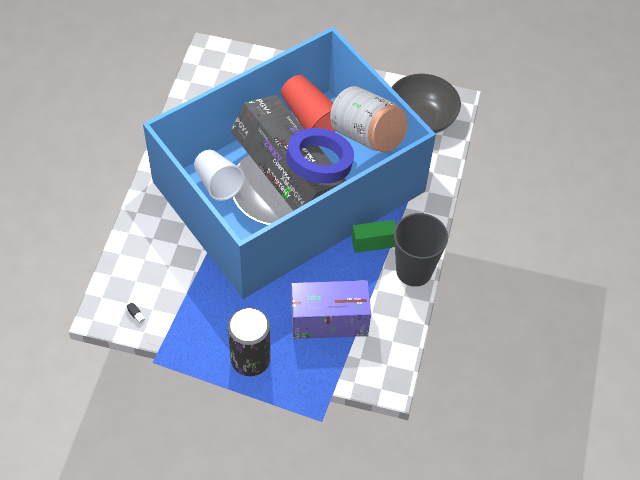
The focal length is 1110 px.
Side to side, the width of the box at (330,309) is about thirteen centimetres.
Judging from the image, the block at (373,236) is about seven centimetres long.
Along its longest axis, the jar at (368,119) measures fourteen centimetres.
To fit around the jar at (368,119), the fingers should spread eight centimetres.
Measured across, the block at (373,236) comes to five centimetres.
